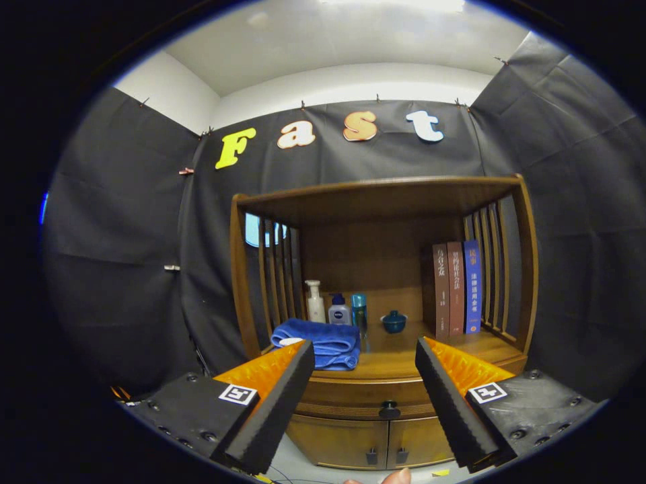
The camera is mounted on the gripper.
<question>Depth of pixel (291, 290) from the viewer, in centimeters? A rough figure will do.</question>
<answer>I'd say 60 cm.</answer>
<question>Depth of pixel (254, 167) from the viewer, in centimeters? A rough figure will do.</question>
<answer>I'd say 114 cm.</answer>
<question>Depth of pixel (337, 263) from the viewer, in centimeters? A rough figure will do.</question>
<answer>I'd say 68 cm.</answer>
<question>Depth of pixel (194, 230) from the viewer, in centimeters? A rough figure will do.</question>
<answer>I'd say 117 cm.</answer>
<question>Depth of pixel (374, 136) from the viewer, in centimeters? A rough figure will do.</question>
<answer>I'd say 101 cm.</answer>
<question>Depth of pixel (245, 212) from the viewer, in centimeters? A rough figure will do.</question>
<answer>I'd say 43 cm.</answer>
